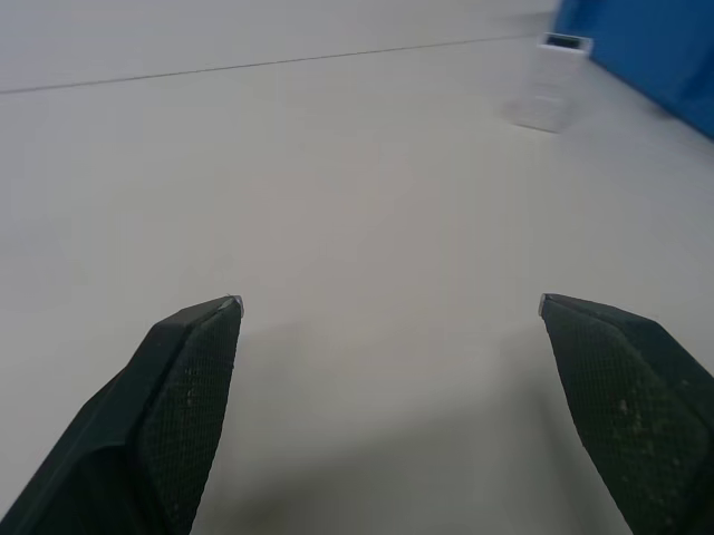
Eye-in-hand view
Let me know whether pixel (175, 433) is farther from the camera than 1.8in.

Yes

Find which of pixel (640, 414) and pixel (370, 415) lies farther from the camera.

pixel (370, 415)

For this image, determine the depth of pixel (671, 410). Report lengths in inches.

2.4

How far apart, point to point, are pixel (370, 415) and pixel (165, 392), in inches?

2.0

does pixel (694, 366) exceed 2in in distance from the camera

Yes

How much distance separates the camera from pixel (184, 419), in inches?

2.7

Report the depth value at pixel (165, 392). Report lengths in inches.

2.5

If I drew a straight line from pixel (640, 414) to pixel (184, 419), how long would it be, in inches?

2.8

